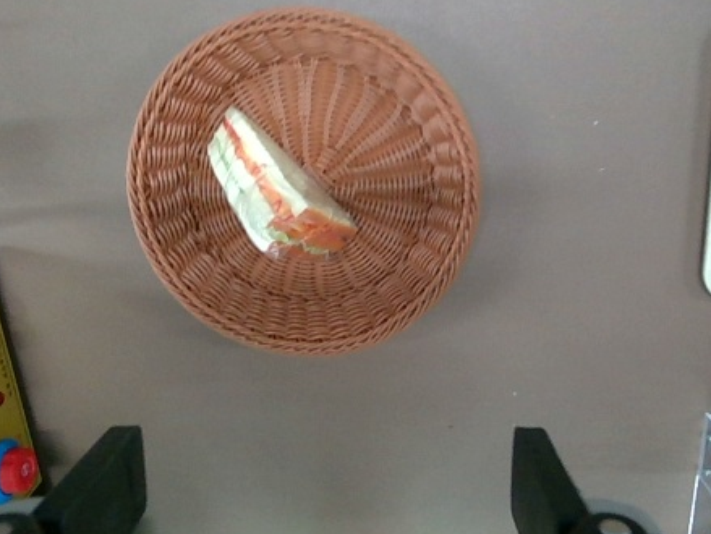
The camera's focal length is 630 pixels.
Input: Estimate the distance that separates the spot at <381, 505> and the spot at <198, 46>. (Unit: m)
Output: 0.494 metres.
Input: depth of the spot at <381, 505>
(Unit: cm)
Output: 68.3 centimetres.
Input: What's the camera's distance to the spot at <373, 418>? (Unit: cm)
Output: 65.0 centimetres.
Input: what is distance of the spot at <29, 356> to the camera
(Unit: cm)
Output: 64.6 centimetres.
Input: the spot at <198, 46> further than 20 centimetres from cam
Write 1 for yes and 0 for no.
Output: 1
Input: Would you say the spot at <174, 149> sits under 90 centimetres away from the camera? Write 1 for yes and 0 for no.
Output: 1
